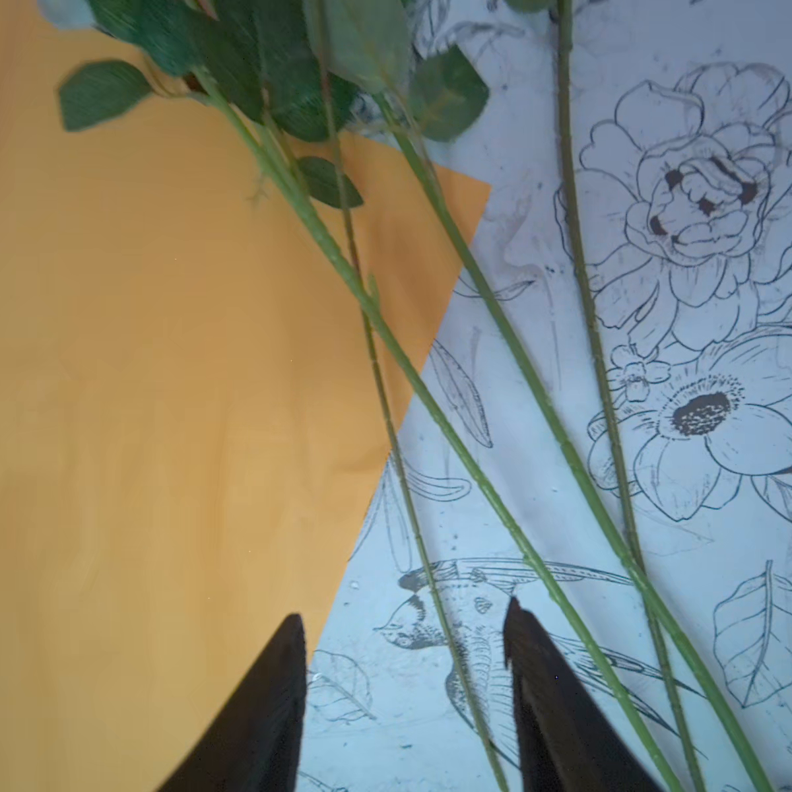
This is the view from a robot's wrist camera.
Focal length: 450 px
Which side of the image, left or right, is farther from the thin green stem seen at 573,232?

left

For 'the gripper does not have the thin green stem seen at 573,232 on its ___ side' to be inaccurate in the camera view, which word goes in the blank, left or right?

right

